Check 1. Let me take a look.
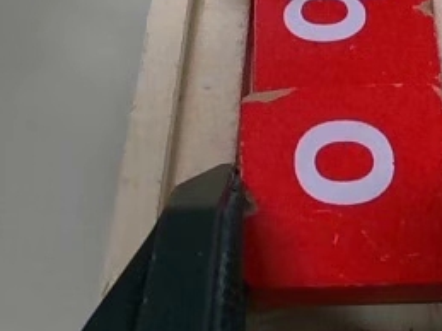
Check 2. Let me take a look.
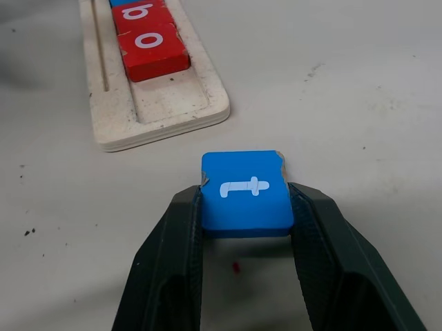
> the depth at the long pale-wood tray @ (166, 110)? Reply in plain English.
Depth: 12.5 cm.
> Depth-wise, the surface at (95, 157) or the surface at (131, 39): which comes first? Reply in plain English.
The surface at (95, 157) sits closer.
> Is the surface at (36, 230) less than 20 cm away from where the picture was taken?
Yes
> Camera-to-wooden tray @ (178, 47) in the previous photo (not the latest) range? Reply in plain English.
Somewhere near 12.3 cm.
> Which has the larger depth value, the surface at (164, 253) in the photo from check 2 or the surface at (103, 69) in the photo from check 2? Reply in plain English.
The surface at (103, 69) in the photo from check 2 is further away.
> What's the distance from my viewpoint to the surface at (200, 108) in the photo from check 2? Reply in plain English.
12.4 cm or so.
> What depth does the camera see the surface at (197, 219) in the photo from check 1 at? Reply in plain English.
The surface at (197, 219) in the photo from check 1 sits about 8.0 cm away.
